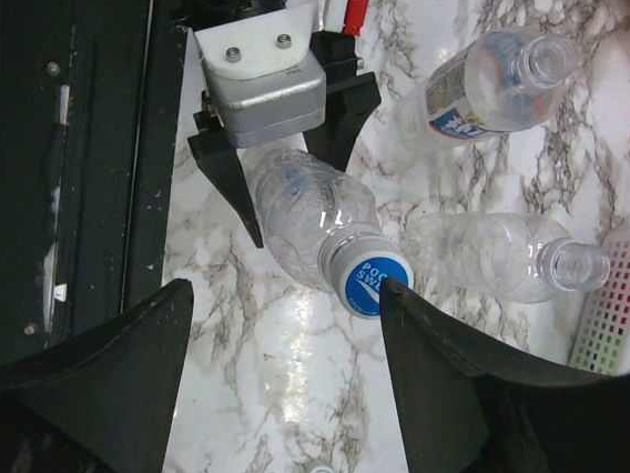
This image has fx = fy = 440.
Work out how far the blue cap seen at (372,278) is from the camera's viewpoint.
0.163 m
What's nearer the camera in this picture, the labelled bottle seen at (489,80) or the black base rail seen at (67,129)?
the labelled bottle
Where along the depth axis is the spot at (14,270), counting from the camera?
0.389 m
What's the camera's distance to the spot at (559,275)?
0.258 m
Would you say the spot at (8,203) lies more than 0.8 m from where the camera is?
no
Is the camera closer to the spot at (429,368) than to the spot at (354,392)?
yes
